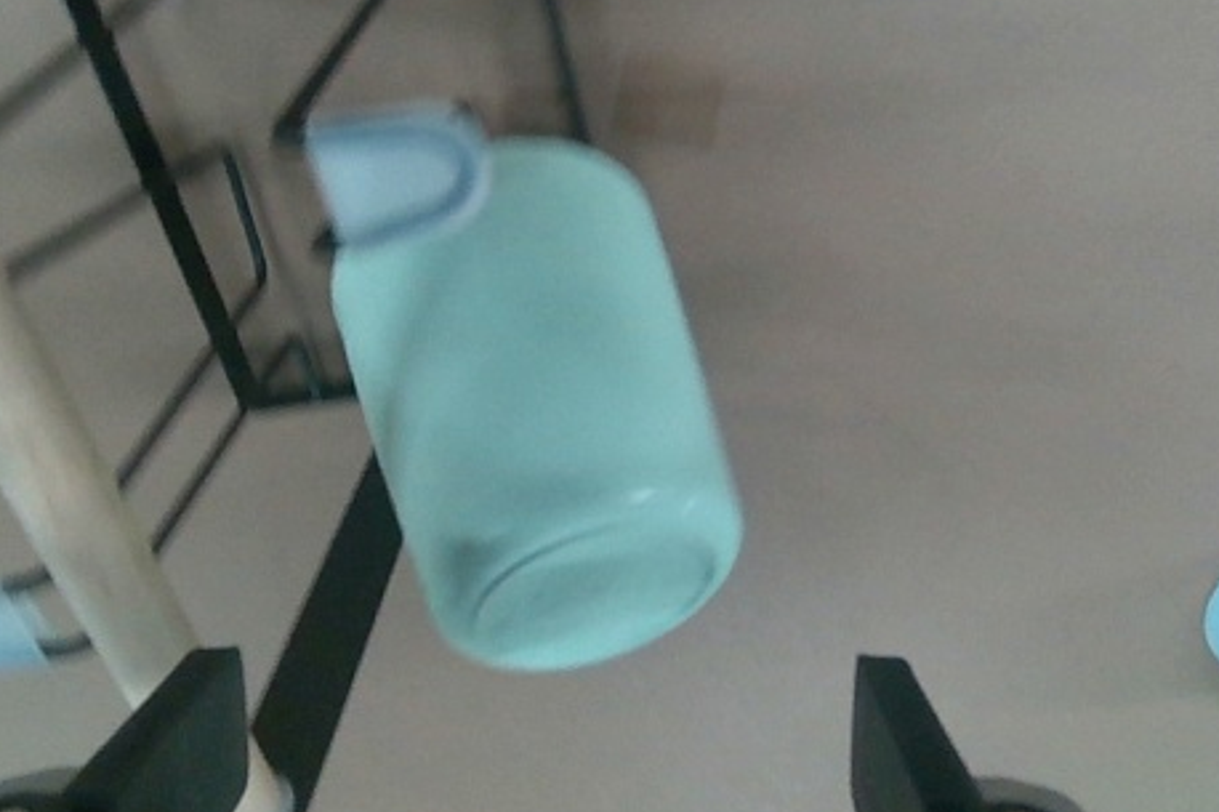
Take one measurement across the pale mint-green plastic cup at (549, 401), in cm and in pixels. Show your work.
Actual span ≈ 7.1 cm
Edge pixels: (379, 455), (697, 355)
Span in the image = √((697 − 379)² + (455 − 355)²) = 333 px
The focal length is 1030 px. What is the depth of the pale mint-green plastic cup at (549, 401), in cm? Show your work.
Distance = focal length × actual span ÷ span in the image = 1030 × 7.1 ÷ 333 = 22.0 cm
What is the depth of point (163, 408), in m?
0.347
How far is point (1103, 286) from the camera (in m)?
0.317
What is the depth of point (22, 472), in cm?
15.1
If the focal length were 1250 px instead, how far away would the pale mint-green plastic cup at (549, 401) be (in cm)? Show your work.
Distance = focal length × actual span ÷ span in the image = 1250 × 7.1 ÷ 333 = 26.7 cm
